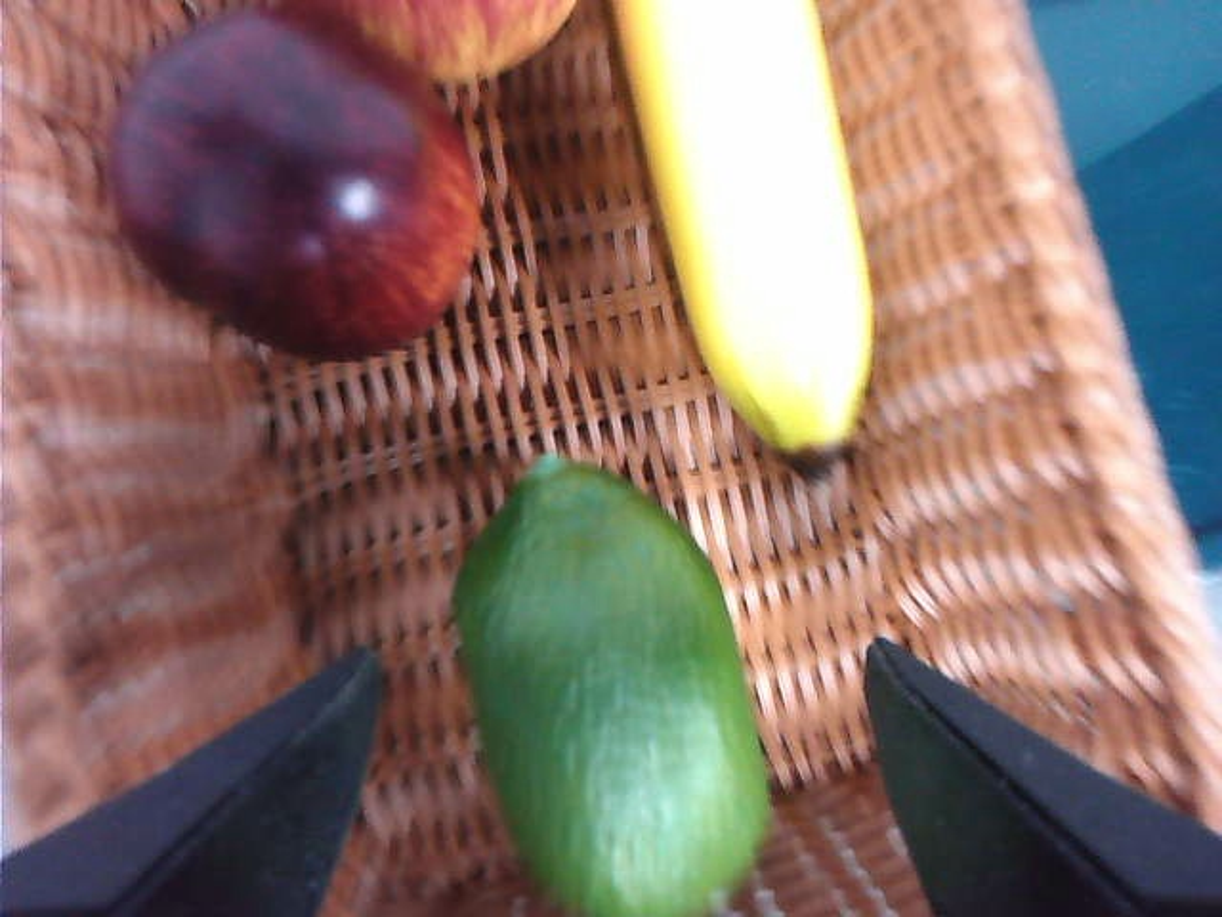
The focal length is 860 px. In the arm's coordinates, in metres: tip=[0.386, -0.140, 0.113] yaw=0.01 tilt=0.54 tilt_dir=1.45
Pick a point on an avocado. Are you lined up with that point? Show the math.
Avocado: pixel (610, 696)
Going straight down, the gripper lands at: (620, 659)
Error right in the picture ≈ -0.002 m
Error up in the picture ≈ -0.006 m
Picture right, in the arm's axes = (cos(yaw), sin(yaw)) = (cos(0.01), sin(0.01)) = (1.000, 0.010)
Picture up, in the arm's axes = (-sin(yaw), cos(yaw)) = (-0.010, 1.000)
Move = error right * picture right + error up * picture up = -0.002 * (1.000, 0.010) + (-0.006) * (-0.010, 1.000) = (-0.002, -0.006) m
Target = tip + move = (0.386, -0.140) + (-0.002, -0.006) = (0.384, -0.146) m
Distance to move = sqrt((-0.002)^2 + (-0.006)^2) = 0.006 m
Lined up (within 0.02 m)? 0.006 < 0.02, so yes
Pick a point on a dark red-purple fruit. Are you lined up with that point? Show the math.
Dark red-purple fruit: pixel (293, 182)
Going straight down, the gripper lands at: (620, 659)
Error right in the picture ≈ -0.056 m
Error up in the picture ≈ 0.080 m
Picture right, in the arm's axes = (cos(yaw), sin(yaw)) = (cos(0.01), sin(0.01)) = (1.000, 0.010)
Picture up, in the arm's axes = (-sin(yaw), cos(yaw)) = (-0.010, 1.000)
Move = error right * picture right + error up * picture up = -0.056 * (1.000, 0.010) + 0.080 * (-0.010, 1.000) = (-0.057, 0.079) m
Target = tip + move = (0.386, -0.140) + (-0.057, 0.079) = (0.329, -0.061) m
Distance to move = sqrt((-0.057)^2 + 0.079^2) = 0.097 m
Lined up (within 0.02 m)? 0.097 >= 0.02, so no
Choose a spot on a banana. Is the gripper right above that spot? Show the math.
Banana: pixel (751, 213)
Going straight down, the gripper lands at: (620, 659)
Error right in the picture ≈ 0.028 m
Error up in the picture ≈ 0.089 m
Picture right, in the arm's axes = (cos(yaw), sin(yaw)) = (cos(0.01), sin(0.01)) = (1.000, 0.010)
Picture up, in the arm's axes = (-sin(yaw), cos(yaw)) = (-0.010, 1.000)
Move = error right * picture right + error up * picture up = 0.028 * (1.000, 0.010) + 0.089 * (-0.010, 1.000) = (0.027, 0.089) m
Target = tip + move = (0.386, -0.140) + (0.027, 0.089) = (0.413, -0.051) m
Distance to move = sqrt(0.027^2 + 0.089^2) = 0.093 m
Lined up (within 0.02 m)? 0.093 >= 0.02, so no
